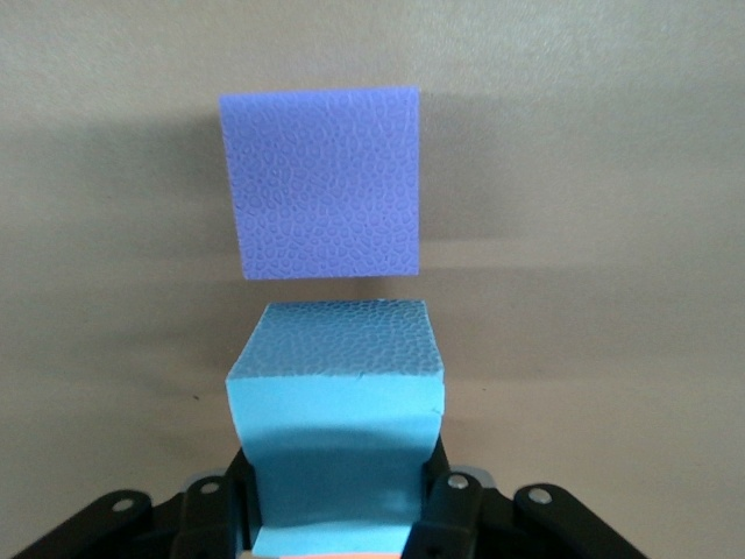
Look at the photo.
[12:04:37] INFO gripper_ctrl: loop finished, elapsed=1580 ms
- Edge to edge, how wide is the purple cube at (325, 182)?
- approx. 62 millimetres
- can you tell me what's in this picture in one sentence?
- a black gripper is holding a light blue foam-looking block next to a purple one on a plain beige-grey surface.
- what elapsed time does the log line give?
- 1580 ms
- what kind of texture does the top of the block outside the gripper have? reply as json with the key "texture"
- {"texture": "pebbled, leather-like"}
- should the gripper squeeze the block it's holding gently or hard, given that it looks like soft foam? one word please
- gently
